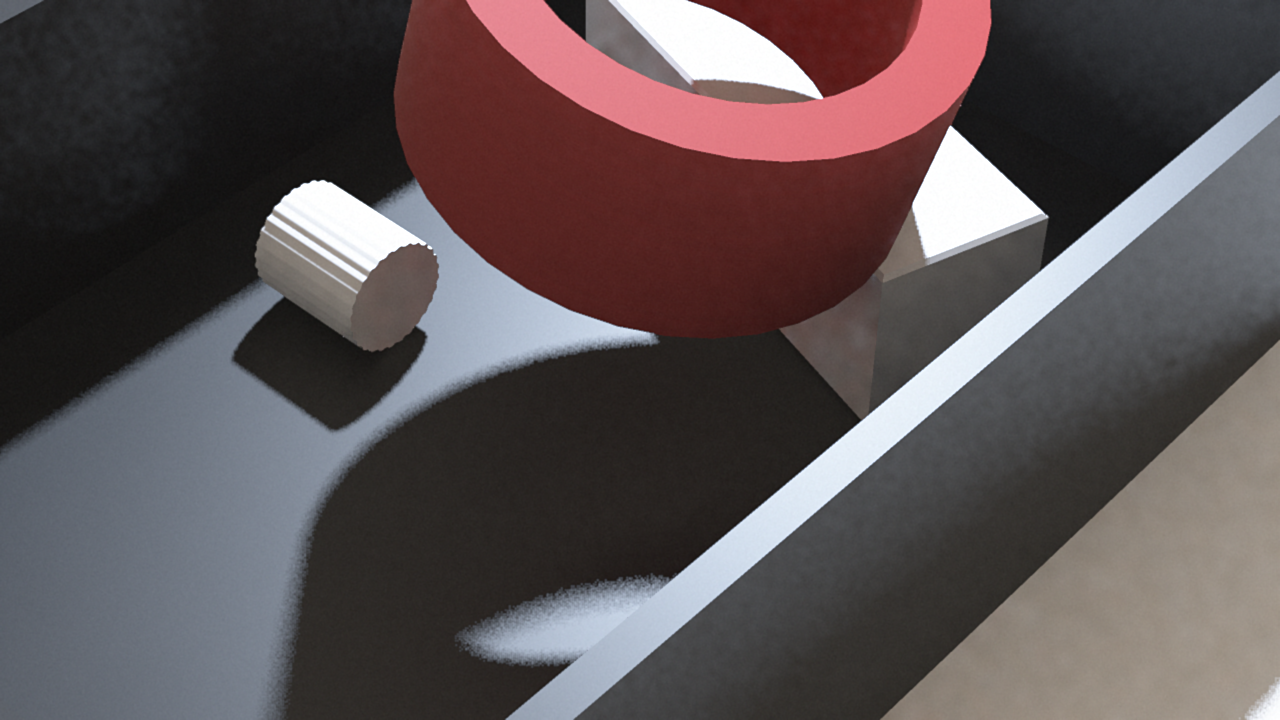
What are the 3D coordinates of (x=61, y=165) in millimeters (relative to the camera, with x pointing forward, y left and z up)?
(497, 117, 39)

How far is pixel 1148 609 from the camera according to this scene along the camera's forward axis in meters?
0.462

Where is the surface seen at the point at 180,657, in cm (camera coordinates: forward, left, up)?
(44.7, 8.3, -5.4)

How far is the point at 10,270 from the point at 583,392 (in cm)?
11.9

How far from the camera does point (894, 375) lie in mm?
485

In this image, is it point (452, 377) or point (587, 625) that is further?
point (452, 377)

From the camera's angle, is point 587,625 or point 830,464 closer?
point 830,464

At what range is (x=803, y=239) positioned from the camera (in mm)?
429

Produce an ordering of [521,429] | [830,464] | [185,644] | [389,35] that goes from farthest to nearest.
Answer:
1. [389,35]
2. [521,429]
3. [185,644]
4. [830,464]

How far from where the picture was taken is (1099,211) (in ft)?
1.777

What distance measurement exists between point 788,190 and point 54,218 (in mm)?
168

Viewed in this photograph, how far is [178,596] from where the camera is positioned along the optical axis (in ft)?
1.502

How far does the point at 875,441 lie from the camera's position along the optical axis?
0.388 metres

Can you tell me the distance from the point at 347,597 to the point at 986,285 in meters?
0.138

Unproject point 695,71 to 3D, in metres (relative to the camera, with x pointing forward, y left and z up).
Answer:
(0.510, -0.011, 0.060)

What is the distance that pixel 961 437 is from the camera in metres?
0.408

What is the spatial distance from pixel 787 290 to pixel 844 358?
2.04 inches

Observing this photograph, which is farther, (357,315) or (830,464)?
(357,315)

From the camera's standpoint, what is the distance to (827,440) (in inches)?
19.27

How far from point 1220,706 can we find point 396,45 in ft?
0.782

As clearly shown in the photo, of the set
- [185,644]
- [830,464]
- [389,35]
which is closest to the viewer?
[830,464]

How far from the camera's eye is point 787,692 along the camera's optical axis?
1.323 ft

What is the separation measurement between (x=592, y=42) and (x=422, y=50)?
111 millimetres
